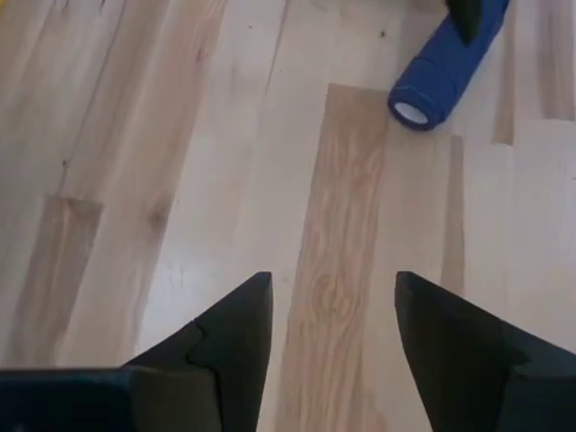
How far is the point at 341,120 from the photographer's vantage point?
0.274 meters

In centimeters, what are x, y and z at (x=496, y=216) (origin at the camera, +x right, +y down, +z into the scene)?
(13.9, 0.0, 25.3)

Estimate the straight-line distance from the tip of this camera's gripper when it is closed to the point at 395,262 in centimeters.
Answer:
14.9

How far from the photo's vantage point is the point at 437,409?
8.0 cm

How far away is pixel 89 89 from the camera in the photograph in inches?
11.21

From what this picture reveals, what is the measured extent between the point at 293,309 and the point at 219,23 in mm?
219

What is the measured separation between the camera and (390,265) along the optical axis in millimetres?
247

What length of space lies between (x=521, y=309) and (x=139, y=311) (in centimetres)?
23.9

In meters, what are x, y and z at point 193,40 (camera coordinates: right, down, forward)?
(-0.070, -0.132, 0.294)

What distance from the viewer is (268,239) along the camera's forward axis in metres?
0.253

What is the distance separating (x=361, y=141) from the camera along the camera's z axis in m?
0.269

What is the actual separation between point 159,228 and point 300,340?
0.115 m

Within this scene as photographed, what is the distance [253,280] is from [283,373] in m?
0.151

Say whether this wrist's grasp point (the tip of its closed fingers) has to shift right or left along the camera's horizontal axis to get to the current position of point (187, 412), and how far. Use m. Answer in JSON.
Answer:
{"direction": "left", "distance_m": 0.027}

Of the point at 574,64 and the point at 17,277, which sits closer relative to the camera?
the point at 17,277

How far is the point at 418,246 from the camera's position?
0.818 ft

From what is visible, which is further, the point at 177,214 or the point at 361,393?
the point at 177,214

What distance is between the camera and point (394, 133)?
27.1cm

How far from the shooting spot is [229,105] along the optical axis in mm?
279

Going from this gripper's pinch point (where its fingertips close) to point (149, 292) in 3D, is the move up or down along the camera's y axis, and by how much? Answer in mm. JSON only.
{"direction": "down", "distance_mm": 27}

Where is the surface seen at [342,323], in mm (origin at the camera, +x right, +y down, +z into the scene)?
(34, 66, 238)

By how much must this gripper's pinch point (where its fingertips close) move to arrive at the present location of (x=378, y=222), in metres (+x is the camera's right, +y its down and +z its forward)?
(0.045, -0.016, 0.145)

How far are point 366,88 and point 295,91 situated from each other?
51 mm

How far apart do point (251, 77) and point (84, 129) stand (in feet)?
0.402

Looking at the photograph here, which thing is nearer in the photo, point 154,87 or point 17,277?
point 17,277
